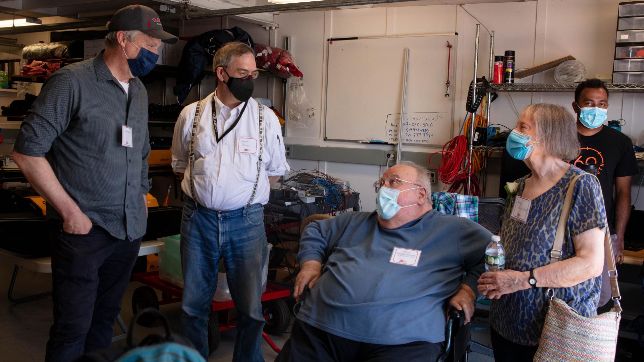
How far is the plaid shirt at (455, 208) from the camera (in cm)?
267.2
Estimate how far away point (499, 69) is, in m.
4.047
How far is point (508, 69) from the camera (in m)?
4.035
